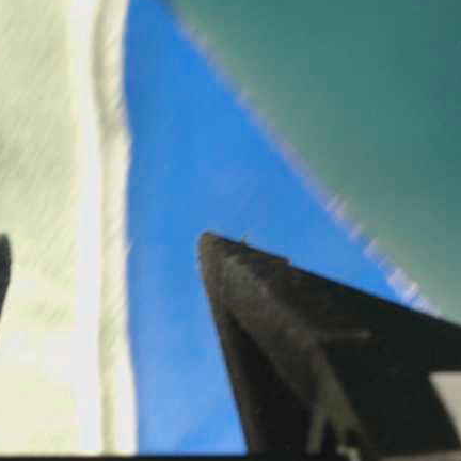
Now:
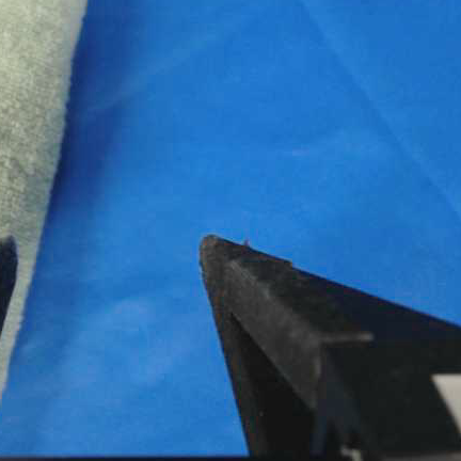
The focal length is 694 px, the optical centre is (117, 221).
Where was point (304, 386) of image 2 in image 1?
on the gripper
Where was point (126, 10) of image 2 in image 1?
out of view
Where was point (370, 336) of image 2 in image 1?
on the gripper
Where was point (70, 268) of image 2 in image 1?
out of view
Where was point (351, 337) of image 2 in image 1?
on the gripper
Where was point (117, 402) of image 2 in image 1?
out of view
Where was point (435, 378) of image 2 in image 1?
on the gripper
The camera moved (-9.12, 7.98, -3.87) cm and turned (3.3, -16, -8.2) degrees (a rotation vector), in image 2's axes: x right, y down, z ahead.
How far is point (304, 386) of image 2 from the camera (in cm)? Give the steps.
Match in image 1: it moves with the camera, so can't triangulate
Estimated depth ≈ 9.3 cm
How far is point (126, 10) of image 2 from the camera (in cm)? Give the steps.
Match in image 1: out of view, so can't triangulate
Estimated depth ≈ 33.3 cm
